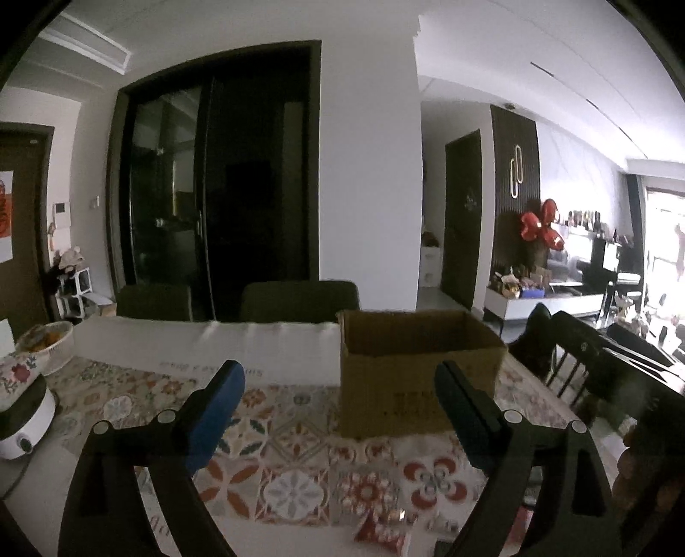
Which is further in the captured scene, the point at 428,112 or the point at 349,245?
the point at 428,112

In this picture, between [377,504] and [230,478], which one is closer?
[377,504]

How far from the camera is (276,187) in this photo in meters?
1.48

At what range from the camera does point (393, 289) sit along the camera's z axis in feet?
5.08

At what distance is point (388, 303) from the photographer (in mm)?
1572

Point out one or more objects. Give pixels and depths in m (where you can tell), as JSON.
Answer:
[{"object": "basket", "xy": [47, 342]}, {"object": "white appliance", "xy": [21, 414]}, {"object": "open cardboard box", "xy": [412, 368], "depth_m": 0.303}]

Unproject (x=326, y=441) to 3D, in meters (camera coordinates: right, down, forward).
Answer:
(-0.018, 0.221, 0.342)

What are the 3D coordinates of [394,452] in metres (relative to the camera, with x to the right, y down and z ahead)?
(0.077, 0.228, 0.318)

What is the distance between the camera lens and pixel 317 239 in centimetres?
142.8

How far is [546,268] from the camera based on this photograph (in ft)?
7.14

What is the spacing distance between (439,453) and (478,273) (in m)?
2.68

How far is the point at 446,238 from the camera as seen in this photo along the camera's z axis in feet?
10.94

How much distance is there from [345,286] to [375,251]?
0.72m

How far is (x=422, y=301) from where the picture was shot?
3.13m

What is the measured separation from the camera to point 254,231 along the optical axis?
5.032 ft

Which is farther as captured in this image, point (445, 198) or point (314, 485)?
point (445, 198)

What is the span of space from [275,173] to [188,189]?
587mm

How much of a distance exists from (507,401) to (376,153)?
1.34m
